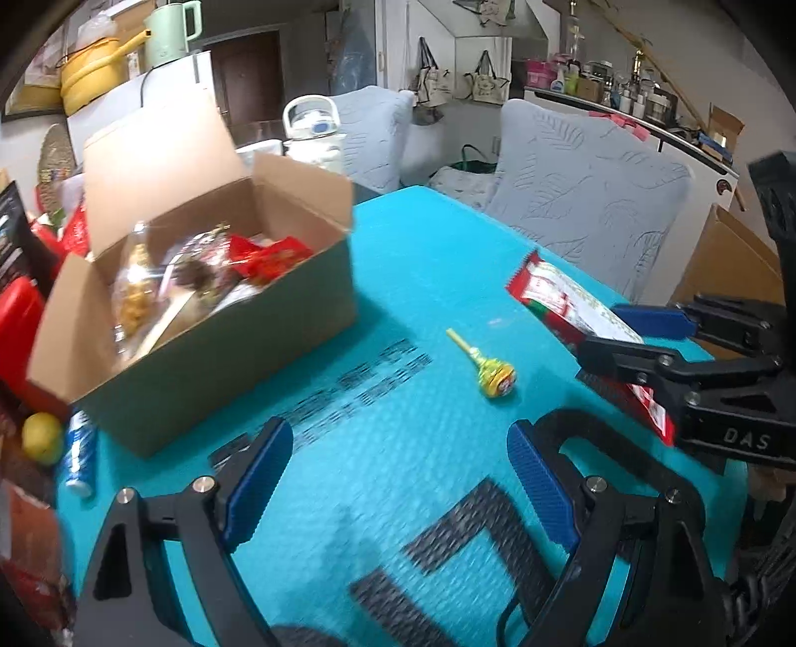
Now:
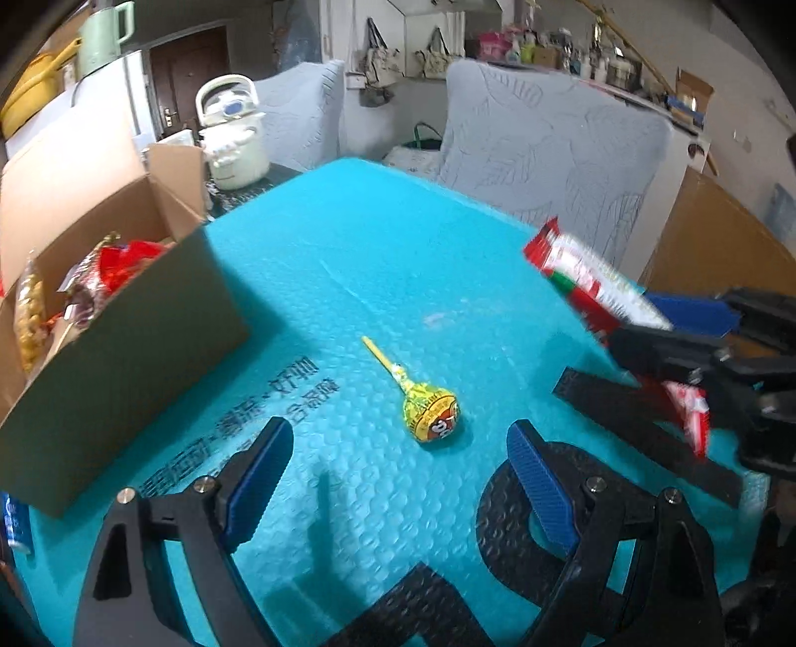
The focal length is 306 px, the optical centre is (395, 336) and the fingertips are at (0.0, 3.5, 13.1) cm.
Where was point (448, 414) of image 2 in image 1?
[509, 378]
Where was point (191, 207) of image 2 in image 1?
[331, 218]
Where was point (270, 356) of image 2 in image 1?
[376, 337]
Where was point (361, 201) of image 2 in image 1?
[437, 227]
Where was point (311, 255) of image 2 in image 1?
[399, 264]
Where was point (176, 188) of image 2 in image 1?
[305, 198]
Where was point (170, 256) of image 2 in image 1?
[321, 256]
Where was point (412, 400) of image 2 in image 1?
[484, 370]
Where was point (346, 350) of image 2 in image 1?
[435, 336]
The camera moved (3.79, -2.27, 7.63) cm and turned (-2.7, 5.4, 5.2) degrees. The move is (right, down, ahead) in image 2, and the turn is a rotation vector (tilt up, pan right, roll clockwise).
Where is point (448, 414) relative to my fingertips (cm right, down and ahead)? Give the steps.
Match in image 1: (509, 378)
Lens distortion: small
With the camera's turn undone = (509, 378) rotated by (2.7, -5.4, -5.2) degrees = (479, 354)
Parallax in y = 354 - 414 = -60 px
Pixels from centre = 354 - 336 = 18 px
Depth = (focal length * move down - pixels from centre * move ahead) / parallax = (306 * (-2.27) - 18 * 7.63) / (-60) = (-694.62 - 137.34) / (-60) = -831.96 / (-60) = 13.9 cm
Right of the camera = (x - centre x) * depth / focal length = (448 - 395) * 13.9 / 306 = 2.4 cm
Down from the camera = (y - centre y) * depth / focal length = (414 - 336) * 13.9 / 306 = 3.5 cm
Offset = (right, down, depth) - fingertips = (2.4, 3.5, 13.9) - (0.0, 3.5, 13.1) = (2.4, 0.0, 0.8) cm
Between the fingers? maybe
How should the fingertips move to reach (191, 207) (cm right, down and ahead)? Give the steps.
Match in image 1: (331, 218)
Lens distortion: too large to triangulate
Depth ≈ 12.8 cm
Right of the camera ≈ -11.1 cm
Down from the camera ≈ -7.0 cm
Offset = (right, down, depth) - fingertips = (-11.1, -7.0, 12.8) - (0.0, 3.5, 13.1) = (-11.1, -10.5, -0.3) cm
Between the fingers? no
